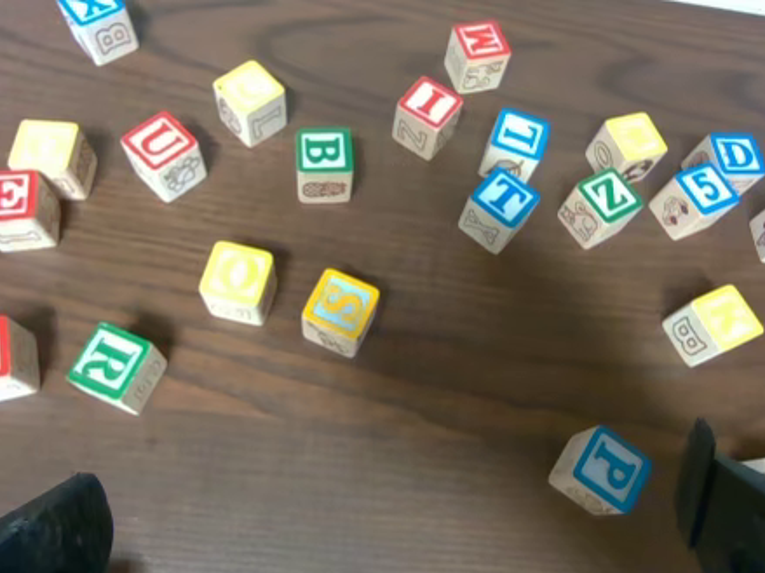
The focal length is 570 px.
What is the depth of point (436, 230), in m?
0.333
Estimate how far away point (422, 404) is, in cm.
29.3
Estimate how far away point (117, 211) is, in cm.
31.7
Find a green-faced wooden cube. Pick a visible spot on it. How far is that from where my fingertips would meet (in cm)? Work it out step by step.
Where the fingertips would meet: at (383, 518), depth ≈ 9.5 cm
Green-faced wooden cube: at (117, 371), depth ≈ 25.3 cm
Forward = object depth − fingertip depth = 25.3 − 9.5 = 15.8 cm
Right of the fingertips ≈ -12.0 cm
Down from the fingertips ≈ -0.7 cm
Distance = √(forward² + right² + down²) = √(15.8² + (-12.0)² + (-0.7)²) = 19.9 cm
